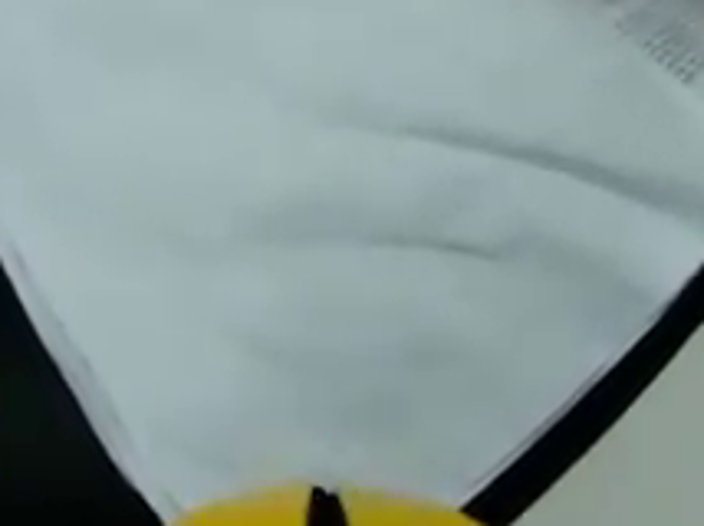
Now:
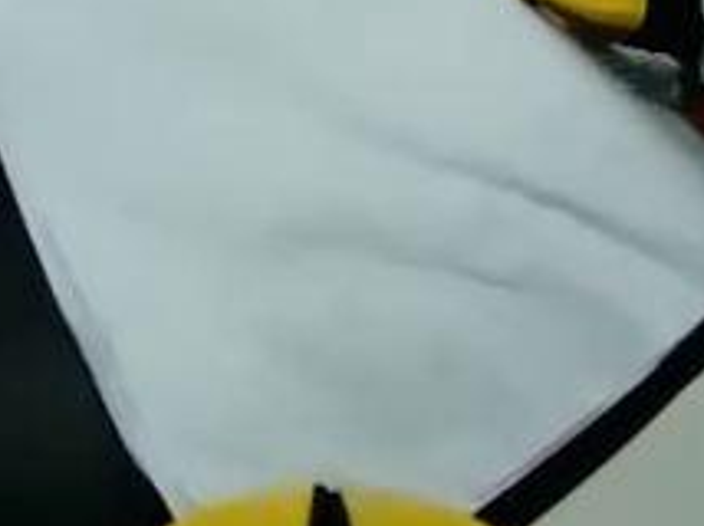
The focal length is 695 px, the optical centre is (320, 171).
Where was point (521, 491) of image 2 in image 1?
[518, 472]
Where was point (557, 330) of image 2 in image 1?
[545, 294]
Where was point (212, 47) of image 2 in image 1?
[164, 41]
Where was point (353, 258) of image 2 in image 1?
[324, 244]
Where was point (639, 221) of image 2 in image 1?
[627, 165]
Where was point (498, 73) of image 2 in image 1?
[465, 25]
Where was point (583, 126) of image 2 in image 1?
[560, 69]
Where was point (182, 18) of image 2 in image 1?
[132, 15]
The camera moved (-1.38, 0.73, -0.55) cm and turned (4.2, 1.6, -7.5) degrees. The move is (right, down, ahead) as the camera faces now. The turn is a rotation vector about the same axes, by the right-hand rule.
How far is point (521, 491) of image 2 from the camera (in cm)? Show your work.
Same point in image 1: (518, 472)
Lens distortion: too large to triangulate
Depth ≈ 13.1 cm
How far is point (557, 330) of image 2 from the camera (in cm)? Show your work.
Same point in image 1: (545, 294)
Lens distortion: too large to triangulate
Depth ≈ 15.3 cm
